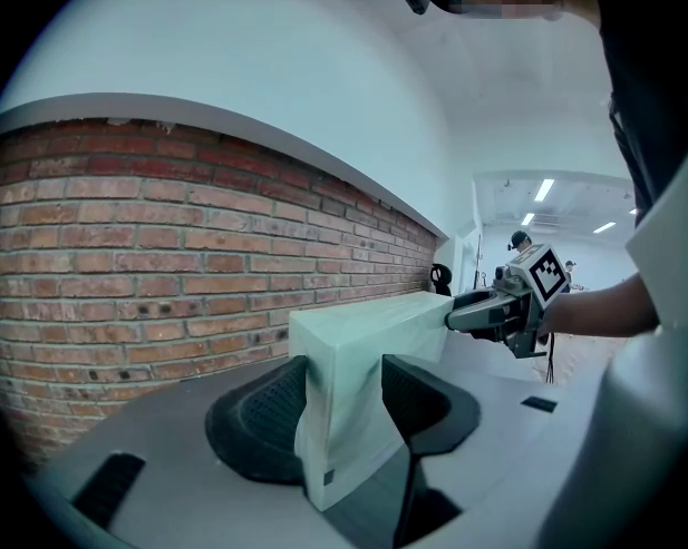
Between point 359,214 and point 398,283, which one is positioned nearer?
point 359,214

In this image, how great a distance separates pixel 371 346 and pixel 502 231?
273.53 inches

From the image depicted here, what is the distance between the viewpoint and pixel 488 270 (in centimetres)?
444.4

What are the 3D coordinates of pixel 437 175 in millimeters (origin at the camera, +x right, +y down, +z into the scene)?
(719, -767, 1085)

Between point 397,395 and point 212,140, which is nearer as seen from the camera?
point 397,395

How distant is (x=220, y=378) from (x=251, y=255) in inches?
14.75

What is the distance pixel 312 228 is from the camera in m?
0.586

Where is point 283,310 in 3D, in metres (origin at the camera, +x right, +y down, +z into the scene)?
(-0.202, 0.120, 0.544)

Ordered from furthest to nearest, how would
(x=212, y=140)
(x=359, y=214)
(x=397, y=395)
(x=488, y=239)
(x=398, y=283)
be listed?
(x=488, y=239) → (x=398, y=283) → (x=359, y=214) → (x=212, y=140) → (x=397, y=395)

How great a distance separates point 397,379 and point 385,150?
2.621 feet

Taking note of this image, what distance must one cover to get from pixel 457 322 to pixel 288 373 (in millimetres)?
208

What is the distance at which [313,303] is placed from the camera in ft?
2.057

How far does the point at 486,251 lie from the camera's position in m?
4.624

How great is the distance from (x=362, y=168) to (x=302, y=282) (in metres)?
0.456

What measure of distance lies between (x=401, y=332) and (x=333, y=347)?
5.8cm

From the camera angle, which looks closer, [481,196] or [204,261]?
[204,261]

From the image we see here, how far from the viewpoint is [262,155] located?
0.423 m

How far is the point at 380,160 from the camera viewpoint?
59.6cm

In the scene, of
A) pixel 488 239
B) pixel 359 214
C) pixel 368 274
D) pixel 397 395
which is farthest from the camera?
pixel 488 239

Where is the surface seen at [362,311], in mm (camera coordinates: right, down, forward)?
(14, 27, 123)

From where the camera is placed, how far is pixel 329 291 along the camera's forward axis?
0.675 meters

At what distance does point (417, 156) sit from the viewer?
32.47 inches

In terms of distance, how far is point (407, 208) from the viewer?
2.778 feet
